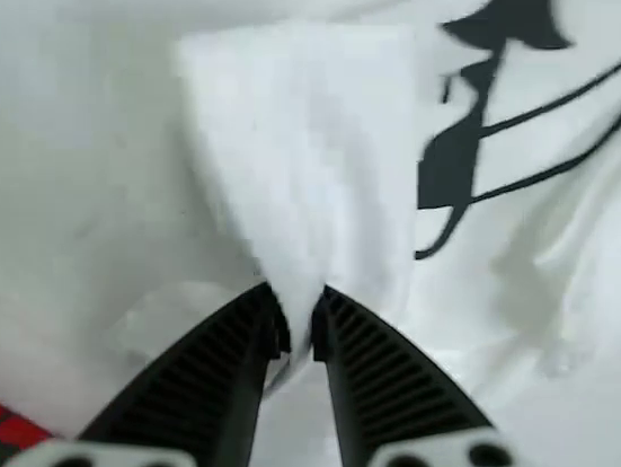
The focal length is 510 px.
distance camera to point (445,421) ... 8.5cm
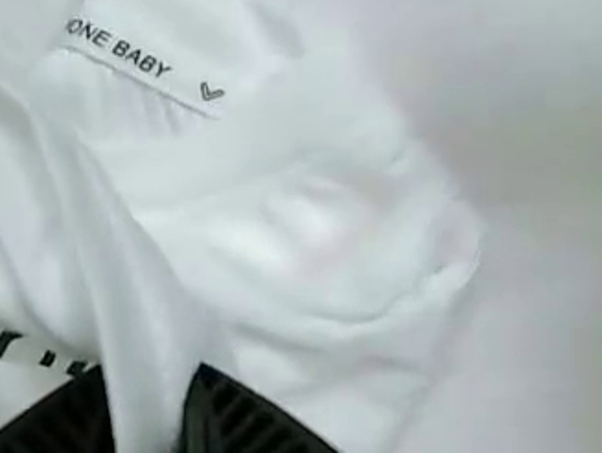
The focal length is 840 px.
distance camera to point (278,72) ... 18.4cm
